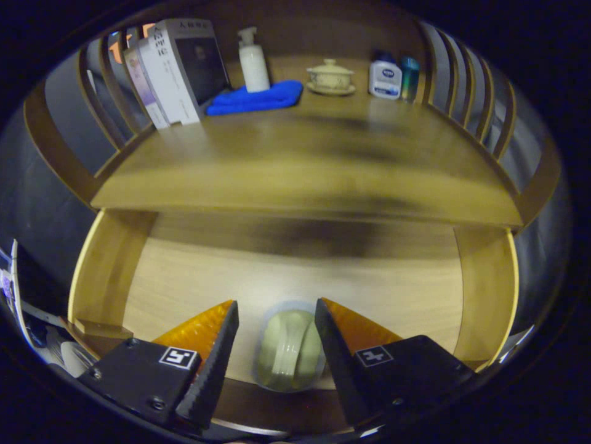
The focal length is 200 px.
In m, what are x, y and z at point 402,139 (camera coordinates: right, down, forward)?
(0.127, -0.109, 0.186)

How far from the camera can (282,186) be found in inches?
5.74

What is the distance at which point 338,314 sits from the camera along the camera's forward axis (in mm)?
110

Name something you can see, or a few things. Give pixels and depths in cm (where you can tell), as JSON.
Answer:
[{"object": "white pump bottle", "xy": [253, 61]}, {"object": "wooden drawer", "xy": [112, 277]}, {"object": "saucer", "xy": [331, 92], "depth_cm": 26.3}, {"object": "pale green ribbed cup", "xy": [290, 351]}, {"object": "countertop", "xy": [309, 167], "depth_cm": 15.7}, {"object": "folded blue cloth", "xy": [255, 98], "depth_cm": 23.4}]

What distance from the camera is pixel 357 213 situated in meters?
0.13

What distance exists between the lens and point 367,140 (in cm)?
18.1

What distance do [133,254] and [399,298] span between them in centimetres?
37.4

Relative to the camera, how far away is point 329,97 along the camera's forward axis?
272mm

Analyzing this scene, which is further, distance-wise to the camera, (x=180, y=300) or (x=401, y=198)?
(x=180, y=300)

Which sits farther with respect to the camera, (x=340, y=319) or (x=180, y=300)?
(x=180, y=300)

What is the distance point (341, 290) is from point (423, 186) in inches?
5.75

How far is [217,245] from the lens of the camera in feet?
0.80

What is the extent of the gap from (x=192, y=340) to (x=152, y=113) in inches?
14.67

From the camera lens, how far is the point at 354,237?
0.780ft

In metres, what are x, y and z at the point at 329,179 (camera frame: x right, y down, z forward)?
(0.027, -0.037, 0.148)

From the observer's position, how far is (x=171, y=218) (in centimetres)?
27.5

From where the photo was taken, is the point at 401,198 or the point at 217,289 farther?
the point at 217,289

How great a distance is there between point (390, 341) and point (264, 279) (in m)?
0.17
